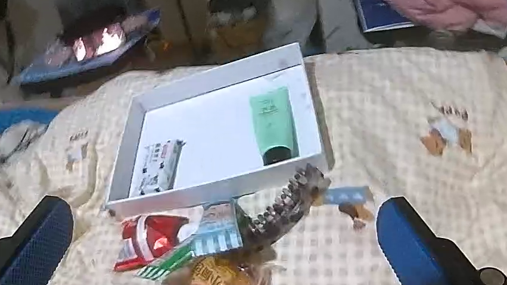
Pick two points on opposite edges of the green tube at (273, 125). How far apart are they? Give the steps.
Real size ≈ 4.9 cm
Edges: (253, 129), (294, 121)
Size in the image = √((294 − 253)² + (129 − 121)²) = 42 px
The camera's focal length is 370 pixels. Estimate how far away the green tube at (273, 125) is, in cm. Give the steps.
Distance from the camera = focal length × real size ÷ size in the image = 370 × 4.9 ÷ 42 = 43.2 cm
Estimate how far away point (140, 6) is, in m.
1.347
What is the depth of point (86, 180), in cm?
54.4
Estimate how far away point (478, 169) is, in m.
0.350
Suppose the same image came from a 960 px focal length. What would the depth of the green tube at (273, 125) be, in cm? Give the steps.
Distance from the camera = focal length × real size ÷ size in the image = 960 × 4.9 ÷ 42 = 112.0 cm
